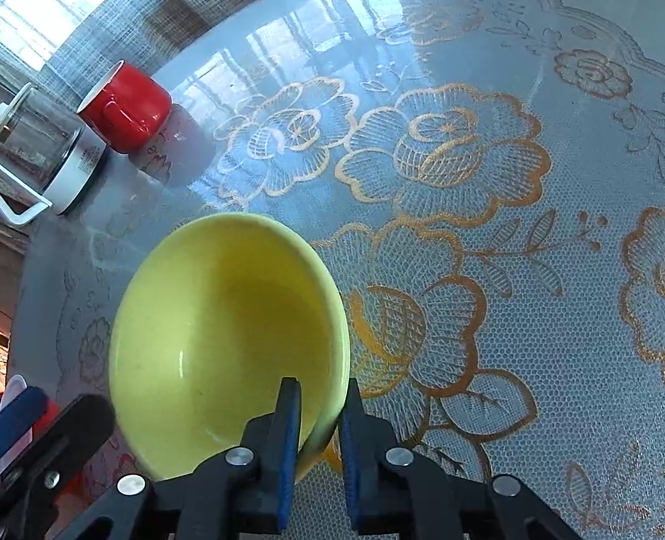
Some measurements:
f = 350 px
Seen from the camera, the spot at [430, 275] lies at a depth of 15 centimeters.
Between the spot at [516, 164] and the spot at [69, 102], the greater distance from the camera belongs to the spot at [69, 102].
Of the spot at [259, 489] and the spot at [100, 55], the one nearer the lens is the spot at [259, 489].
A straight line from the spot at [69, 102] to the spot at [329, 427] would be 91 centimeters long.
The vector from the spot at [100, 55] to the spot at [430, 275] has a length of 88 centimeters.
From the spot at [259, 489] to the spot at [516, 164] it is 17 centimeters.
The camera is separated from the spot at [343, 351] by 10 centimeters.
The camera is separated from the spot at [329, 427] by 10 centimeters.
